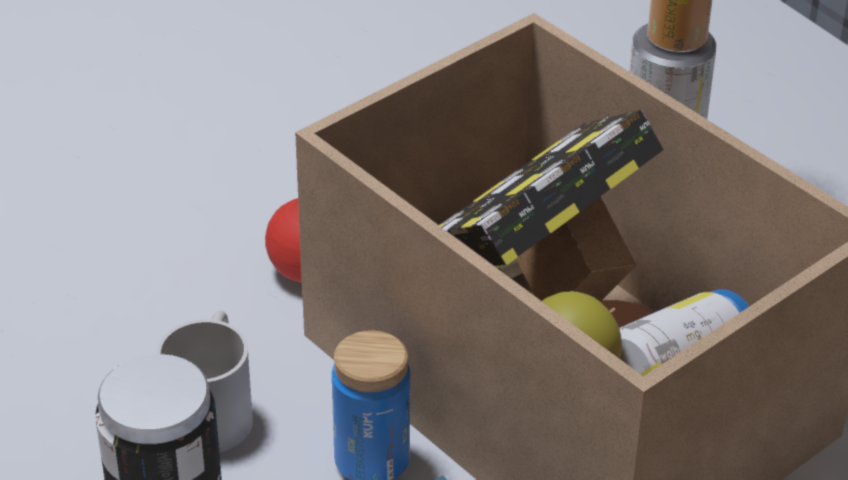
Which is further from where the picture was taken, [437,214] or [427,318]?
[437,214]

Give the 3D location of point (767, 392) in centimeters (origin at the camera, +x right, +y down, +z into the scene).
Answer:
(25.6, 11.4, 143.1)

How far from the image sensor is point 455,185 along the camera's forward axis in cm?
167.6

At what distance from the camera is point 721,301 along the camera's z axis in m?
1.51

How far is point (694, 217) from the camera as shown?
62.18 inches

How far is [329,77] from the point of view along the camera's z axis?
76.57 inches

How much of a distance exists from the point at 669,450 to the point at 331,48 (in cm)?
75.7

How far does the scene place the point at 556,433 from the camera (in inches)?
55.36

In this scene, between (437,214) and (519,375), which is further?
(437,214)

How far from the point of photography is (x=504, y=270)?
65.31 inches

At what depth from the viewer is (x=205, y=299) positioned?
1690 millimetres

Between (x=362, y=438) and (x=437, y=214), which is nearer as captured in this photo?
(x=362, y=438)

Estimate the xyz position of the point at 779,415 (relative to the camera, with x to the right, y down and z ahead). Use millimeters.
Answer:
(272, 134, 1466)

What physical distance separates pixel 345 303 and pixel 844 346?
400mm

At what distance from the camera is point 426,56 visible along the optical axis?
6.478 feet

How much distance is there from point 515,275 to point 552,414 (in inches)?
11.50

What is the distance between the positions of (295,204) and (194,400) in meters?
0.32
